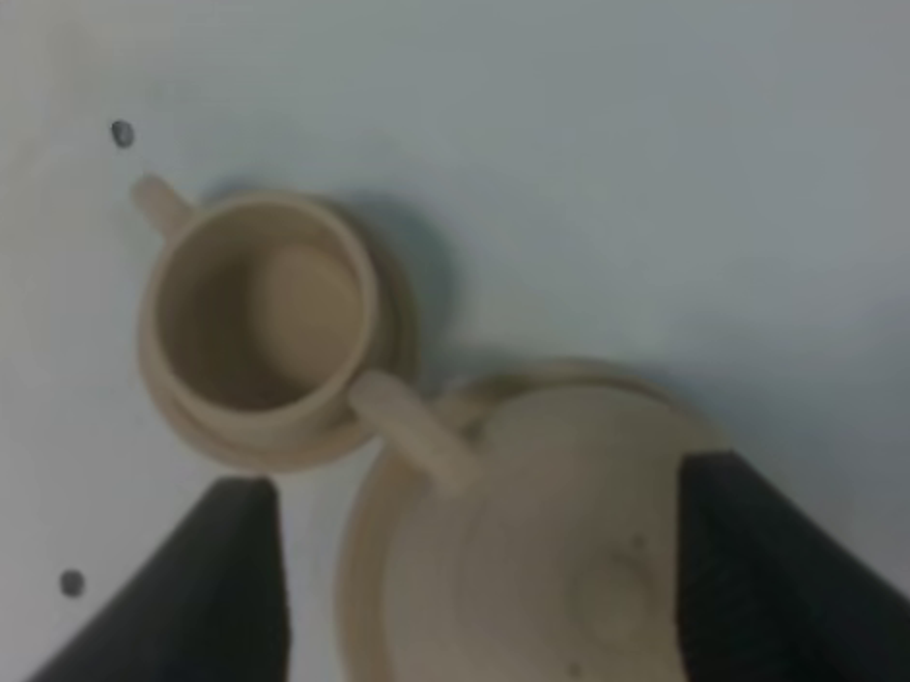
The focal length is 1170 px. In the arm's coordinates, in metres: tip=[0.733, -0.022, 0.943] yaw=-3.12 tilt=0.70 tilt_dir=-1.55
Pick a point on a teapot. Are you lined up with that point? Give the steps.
Teapot: pixel (557, 557)
Going straight down, the gripper lands at: (419, 556)
Offset right in the picture ≈ 0.026 m
Offset up in the picture ≈ -0.001 m
Picture right, in the arm's axes = (cos(yaw), sin(yaw)) = (cos(-3.12), sin(-3.12)) = (-1.000, -0.022)
Picture up, in the arm's axes = (-sin(yaw), cos(yaw)) = (0.022, -1.000)
Move = offset right × picture right + offset up × picture up = 0.026 × (-1.000, -0.022) + (-0.001) × (0.022, -1.000) = (-0.026, 0.000) m
New position = tip + move = (0.733, -0.022) + (-0.026, 0.000) = (0.707, -0.022) m
Length of the move = √((-0.026)² + 0.000²) = 0.026 m
Lined up (within 0.02 m)? 0.026 ≥ 0.02, so no
